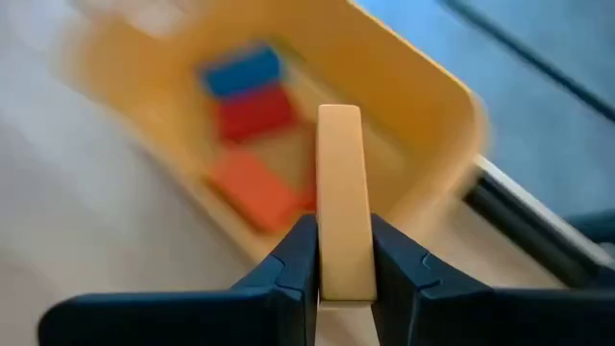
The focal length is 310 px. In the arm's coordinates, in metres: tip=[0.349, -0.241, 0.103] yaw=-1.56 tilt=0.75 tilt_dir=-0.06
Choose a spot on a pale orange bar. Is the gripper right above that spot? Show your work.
Pale orange bar: pixel (343, 183)
Going straight down, the gripper lands at: (343, 227)
Error right in the image: about -0.003 m
Error up in the image: about 0.010 m
Image right, in the arm's axes = (cos(yaw), sin(yaw)) = (cos(-1.56), sin(-1.56)) = (0.011, -1.000)
Image up, in the arm's axes = (-sin(yaw), cos(yaw)) = (1.000, 0.011)
Move = error right * image right + error up * image up = -0.003 * (0.011, -1.000) + 0.010 * (1.000, 0.011) = (0.010, 0.003) m
Goal = tip + move = (0.349, -0.241) + (0.010, 0.003) = (0.359, -0.238) m
Length of the move = sqrt(0.010^2 + 0.003^2) = 0.010 m
Lined up (within 0.02 m)? 0.010 < 0.02, so yes
